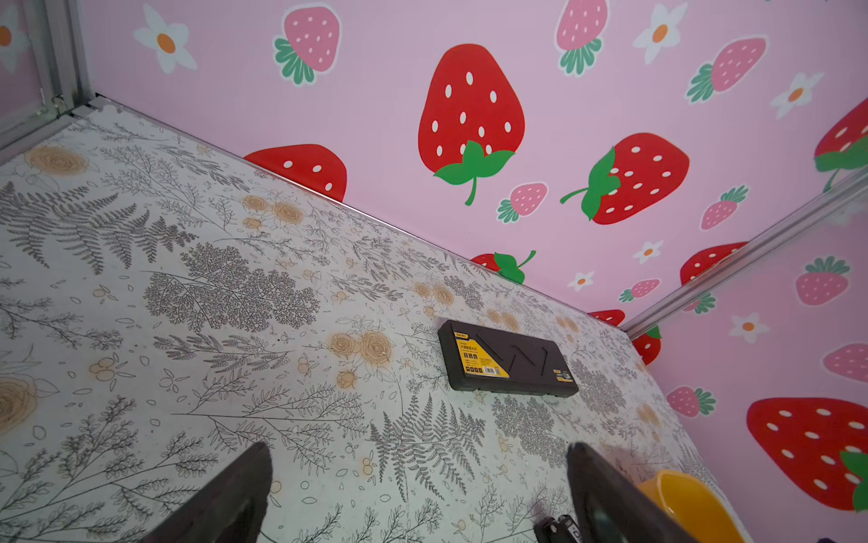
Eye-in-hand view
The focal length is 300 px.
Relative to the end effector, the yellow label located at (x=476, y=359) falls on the right.
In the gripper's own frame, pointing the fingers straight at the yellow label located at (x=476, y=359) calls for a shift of 0.077 metres right and 0.179 metres down.
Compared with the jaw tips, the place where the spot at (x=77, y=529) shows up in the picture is lower.
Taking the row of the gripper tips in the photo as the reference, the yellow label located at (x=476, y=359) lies above it.
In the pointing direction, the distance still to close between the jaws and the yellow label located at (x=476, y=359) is 0.261 metres.
